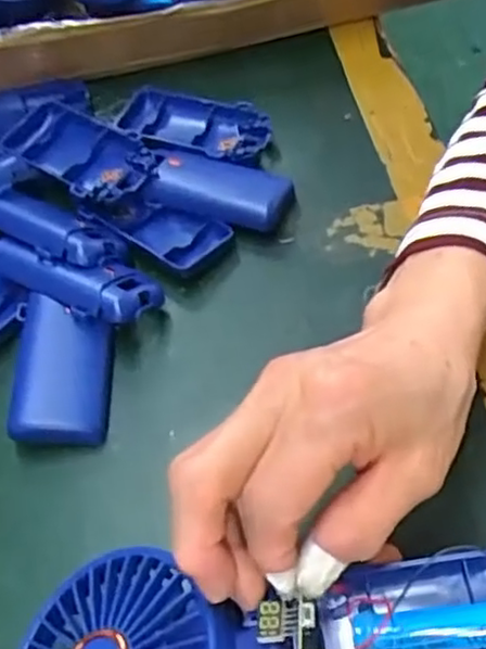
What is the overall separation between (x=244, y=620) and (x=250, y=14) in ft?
1.28

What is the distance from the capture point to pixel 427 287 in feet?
0.89

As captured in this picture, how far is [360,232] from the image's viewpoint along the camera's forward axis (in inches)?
16.15

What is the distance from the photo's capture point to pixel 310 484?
0.705 ft

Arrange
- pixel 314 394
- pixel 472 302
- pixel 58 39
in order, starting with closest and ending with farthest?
pixel 314 394
pixel 472 302
pixel 58 39

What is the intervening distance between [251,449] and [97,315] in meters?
0.16

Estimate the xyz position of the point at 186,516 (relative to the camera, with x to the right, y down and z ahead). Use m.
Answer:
(-0.017, 0.057, 0.215)

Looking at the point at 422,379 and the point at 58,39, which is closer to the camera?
the point at 422,379

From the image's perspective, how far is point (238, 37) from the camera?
1.665 feet

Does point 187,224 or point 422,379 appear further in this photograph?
point 187,224

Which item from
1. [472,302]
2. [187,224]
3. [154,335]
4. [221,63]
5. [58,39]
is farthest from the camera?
[221,63]

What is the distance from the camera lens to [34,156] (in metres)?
0.45

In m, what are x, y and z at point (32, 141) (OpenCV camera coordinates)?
(-0.126, -0.110, 0.448)

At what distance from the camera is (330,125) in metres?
0.49

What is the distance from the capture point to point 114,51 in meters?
0.49

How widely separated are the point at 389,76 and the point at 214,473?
1.205 feet

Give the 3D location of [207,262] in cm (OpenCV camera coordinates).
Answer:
(-1.8, -3.4, 39.4)

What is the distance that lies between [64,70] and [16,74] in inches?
1.20

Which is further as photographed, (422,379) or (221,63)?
(221,63)

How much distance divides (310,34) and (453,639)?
0.44m

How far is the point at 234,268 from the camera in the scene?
0.40m

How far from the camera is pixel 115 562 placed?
0.875 feet
